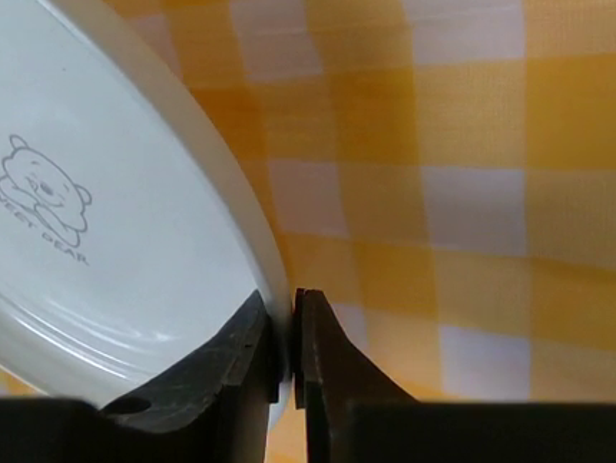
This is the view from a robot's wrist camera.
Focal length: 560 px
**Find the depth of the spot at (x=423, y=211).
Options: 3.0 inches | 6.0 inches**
6.0 inches

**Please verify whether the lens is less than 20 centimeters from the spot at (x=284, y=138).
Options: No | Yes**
Yes

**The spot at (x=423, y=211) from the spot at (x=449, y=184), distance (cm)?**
1.1 centimeters

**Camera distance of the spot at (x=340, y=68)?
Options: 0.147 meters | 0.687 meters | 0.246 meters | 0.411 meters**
0.147 meters

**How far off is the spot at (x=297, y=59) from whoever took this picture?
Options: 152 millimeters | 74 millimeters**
152 millimeters

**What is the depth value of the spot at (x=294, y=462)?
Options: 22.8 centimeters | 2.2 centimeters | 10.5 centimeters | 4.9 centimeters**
22.8 centimeters

